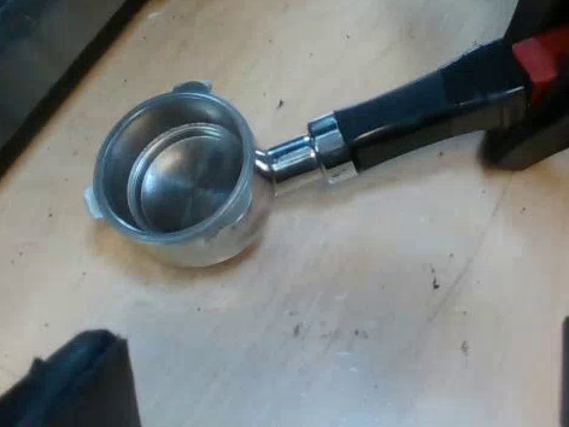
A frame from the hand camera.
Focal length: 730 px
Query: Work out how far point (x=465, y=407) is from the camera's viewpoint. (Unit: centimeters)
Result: 26.1 cm
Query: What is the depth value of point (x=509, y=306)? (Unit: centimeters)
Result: 28.0 cm
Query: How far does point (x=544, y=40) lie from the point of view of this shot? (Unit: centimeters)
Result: 27.0 cm
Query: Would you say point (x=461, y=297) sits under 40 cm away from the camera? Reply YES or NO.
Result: YES
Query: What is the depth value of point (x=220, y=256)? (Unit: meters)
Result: 0.276 m
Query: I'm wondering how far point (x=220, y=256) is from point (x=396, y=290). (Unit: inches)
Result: 2.7 in
